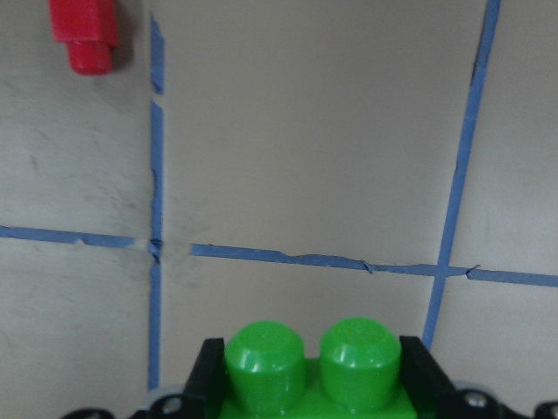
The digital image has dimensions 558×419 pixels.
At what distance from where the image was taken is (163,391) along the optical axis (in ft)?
1.21

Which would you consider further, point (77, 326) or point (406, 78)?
point (77, 326)

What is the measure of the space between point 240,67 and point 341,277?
0.605 ft

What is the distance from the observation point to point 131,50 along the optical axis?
29.2cm

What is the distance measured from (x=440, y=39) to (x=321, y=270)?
0.648 feet

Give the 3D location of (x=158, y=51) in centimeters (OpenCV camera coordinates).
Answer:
(-8.7, -11.4, 29.2)

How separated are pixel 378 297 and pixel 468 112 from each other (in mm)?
165

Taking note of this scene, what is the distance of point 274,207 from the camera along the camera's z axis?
12.72 inches

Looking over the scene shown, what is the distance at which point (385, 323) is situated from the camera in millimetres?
351

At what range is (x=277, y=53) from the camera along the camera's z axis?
0.29m

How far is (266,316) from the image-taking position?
34.8cm

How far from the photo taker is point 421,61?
29.5 centimetres

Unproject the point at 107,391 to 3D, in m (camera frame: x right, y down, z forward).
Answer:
(-0.155, 0.165, 0.368)

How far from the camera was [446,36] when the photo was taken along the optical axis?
290mm

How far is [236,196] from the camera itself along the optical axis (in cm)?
32.1

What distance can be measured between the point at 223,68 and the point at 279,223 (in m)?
0.12

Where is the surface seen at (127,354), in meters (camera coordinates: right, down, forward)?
(-0.133, 0.128, 0.358)

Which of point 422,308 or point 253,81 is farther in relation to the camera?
point 422,308

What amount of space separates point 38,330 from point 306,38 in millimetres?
328

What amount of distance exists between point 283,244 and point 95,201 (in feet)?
0.50

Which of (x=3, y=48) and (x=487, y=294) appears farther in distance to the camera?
(x=487, y=294)
